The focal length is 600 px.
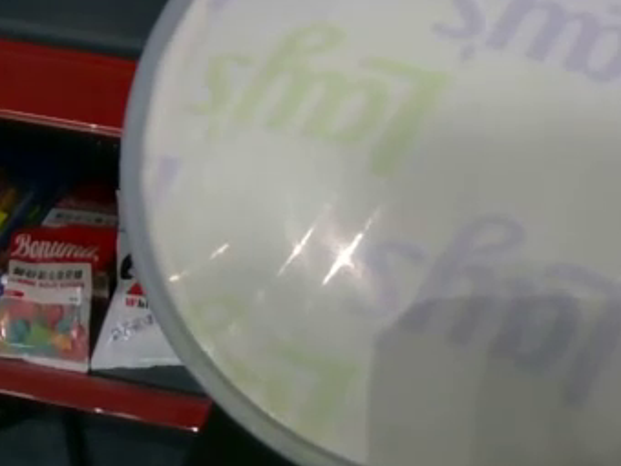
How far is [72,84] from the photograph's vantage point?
12.88 inches

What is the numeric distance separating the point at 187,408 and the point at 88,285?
17.8 cm

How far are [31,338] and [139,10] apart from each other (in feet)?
1.521

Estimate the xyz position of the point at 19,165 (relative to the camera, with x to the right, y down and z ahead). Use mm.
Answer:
(-377, -86, 823)

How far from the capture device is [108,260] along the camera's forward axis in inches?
28.27

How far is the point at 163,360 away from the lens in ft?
2.168

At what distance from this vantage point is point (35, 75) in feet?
1.084

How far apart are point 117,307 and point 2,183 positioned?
10.19 inches

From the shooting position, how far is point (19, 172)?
81.7 cm

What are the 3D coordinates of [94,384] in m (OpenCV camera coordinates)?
(-0.233, 0.166, 0.663)

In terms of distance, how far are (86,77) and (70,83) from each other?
1.0 cm

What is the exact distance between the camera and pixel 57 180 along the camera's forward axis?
0.824 metres

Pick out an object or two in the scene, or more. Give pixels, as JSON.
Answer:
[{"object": "held canister", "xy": [461, 214]}]

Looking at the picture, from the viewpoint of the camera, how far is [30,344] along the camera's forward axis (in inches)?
26.73

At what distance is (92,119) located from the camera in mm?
330
